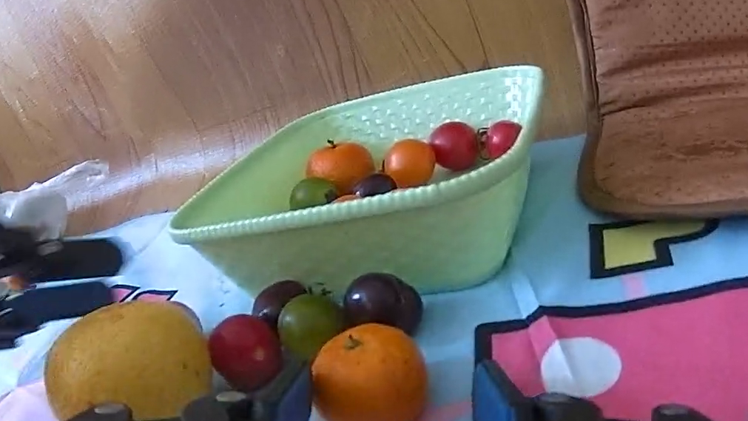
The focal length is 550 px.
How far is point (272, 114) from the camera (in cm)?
43.2
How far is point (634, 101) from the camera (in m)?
0.301
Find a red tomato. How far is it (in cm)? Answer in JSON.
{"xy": [246, 350], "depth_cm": 19.7}
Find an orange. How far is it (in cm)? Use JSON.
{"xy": [369, 379], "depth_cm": 15.4}
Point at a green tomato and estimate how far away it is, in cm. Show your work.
Pixel: (310, 324)
Endpoints: (282, 346), (333, 300)
Span in pixels = sqrt((333 - 282)**2 + (346 - 300)**2) = 69 px
Actual span ~ 2.6 cm
Distance = focal length * actual span / span in pixels = 550 * 2.6 / 69 = 20.7 cm
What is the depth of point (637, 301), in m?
0.175
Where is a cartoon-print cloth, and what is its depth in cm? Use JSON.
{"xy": [735, 359], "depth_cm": 13.7}
